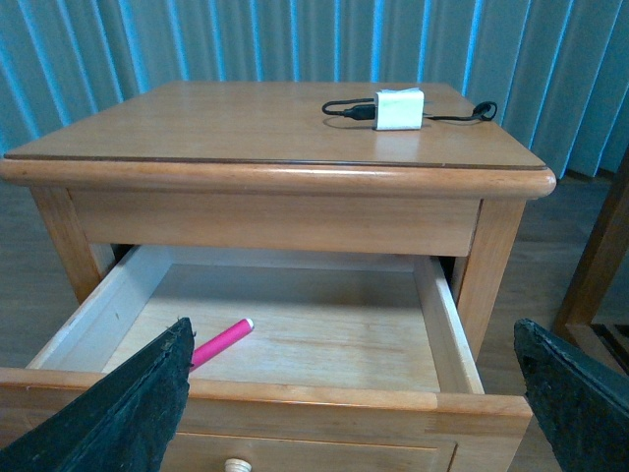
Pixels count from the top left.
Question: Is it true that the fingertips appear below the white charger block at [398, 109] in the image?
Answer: Yes.

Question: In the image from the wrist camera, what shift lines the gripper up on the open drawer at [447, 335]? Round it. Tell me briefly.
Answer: 0.11 m right and 0.18 m down, roughly.

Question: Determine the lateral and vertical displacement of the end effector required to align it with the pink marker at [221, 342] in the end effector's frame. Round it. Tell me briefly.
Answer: Shift it 0.11 m left and 0.23 m down.

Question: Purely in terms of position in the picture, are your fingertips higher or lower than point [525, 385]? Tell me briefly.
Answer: In the picture, the fingertips appear higher than point [525, 385].

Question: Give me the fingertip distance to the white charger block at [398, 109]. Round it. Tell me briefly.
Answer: 0.35 m.

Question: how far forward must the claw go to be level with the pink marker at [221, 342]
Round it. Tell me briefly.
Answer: 0.23 m ahead.

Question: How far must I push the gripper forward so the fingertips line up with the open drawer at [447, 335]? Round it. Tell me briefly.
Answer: 0.19 m ahead.

